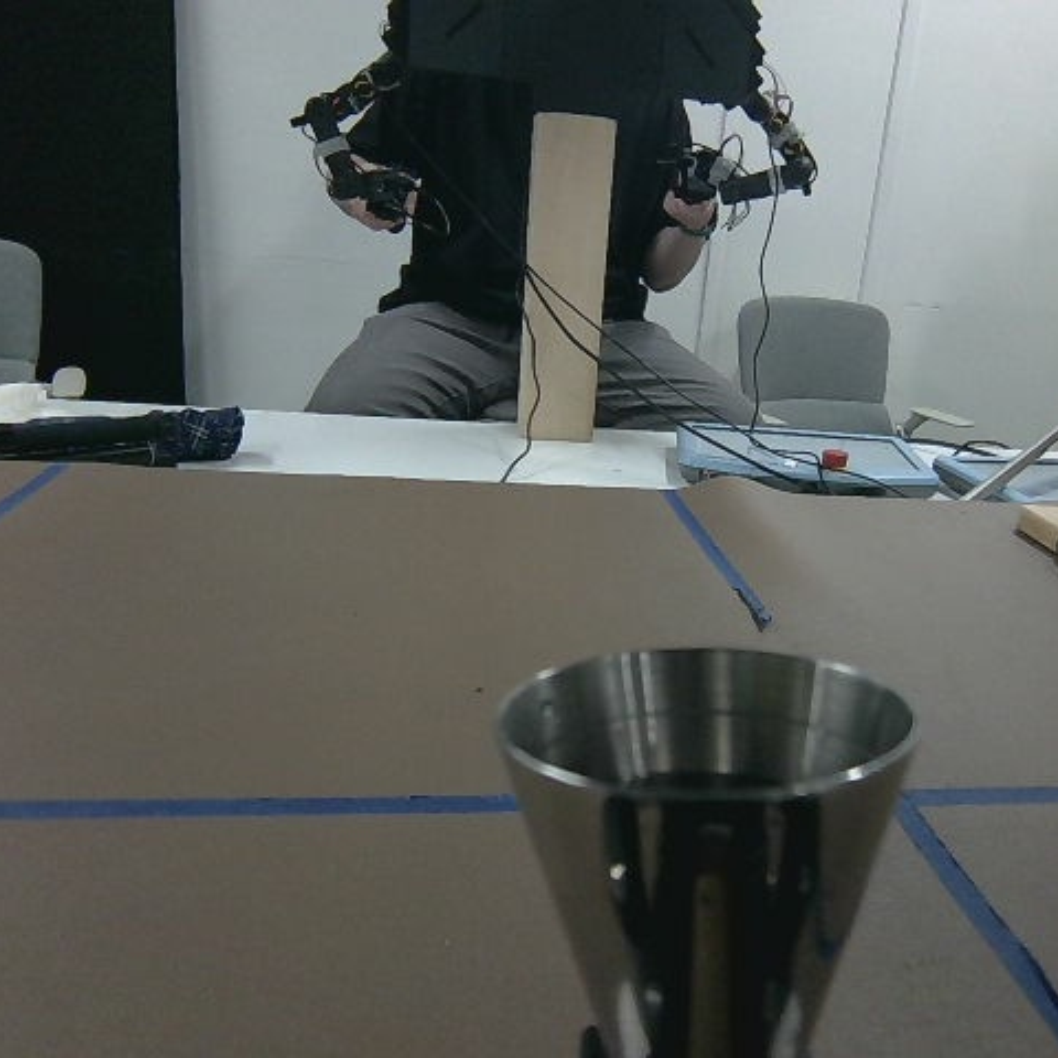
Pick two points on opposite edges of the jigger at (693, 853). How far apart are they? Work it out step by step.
Actual size ≈ 5.3 cm
Edge pixels: (536, 853), (876, 853)
Size in the image = 876 − 536 = 340 px
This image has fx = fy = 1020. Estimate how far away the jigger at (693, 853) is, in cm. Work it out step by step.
Depth = focal length × actual size ÷ size in the image = 1020 × 5.3 ÷ 340 = 15.9 cm
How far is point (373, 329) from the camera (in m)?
1.528
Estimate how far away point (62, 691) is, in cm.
38.8
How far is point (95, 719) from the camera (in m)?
0.369
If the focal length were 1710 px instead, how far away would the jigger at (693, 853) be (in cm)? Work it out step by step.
Depth = focal length × actual size ÷ size in the image = 1710 × 5.3 ÷ 340 = 26.7 cm
